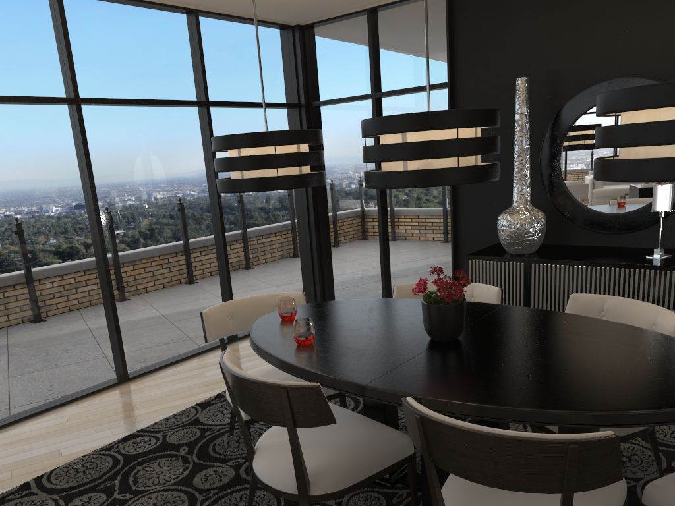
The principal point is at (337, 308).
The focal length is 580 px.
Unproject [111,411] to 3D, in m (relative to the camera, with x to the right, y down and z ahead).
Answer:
(-1.52, 0.69, 3.91)

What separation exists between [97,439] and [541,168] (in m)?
3.62

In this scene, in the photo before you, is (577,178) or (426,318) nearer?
(426,318)

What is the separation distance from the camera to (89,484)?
298 centimetres

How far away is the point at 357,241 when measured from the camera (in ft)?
18.5

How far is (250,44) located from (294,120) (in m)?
0.79

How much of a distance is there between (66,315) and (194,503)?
1992 millimetres

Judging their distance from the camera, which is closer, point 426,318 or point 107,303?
point 426,318

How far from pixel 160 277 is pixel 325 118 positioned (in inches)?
87.4

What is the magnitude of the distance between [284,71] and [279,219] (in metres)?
1.36

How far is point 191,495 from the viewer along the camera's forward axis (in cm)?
281

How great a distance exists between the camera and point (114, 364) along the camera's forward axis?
14.4 ft

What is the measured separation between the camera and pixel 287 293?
3.39m

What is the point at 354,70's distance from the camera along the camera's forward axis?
5210 millimetres

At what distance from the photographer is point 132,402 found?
404cm

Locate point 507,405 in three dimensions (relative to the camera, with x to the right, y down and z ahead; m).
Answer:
(0.53, 0.30, 1.80)

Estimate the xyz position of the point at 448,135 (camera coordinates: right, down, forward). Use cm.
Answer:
(40, -63, 211)

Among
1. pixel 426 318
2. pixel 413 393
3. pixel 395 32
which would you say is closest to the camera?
pixel 413 393

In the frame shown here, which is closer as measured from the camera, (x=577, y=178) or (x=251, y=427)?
(x=251, y=427)

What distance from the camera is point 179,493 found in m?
2.83

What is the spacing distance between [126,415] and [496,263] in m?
2.76

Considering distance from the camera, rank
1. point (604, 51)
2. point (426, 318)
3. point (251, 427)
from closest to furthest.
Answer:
1. point (426, 318)
2. point (251, 427)
3. point (604, 51)

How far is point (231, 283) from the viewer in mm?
5110
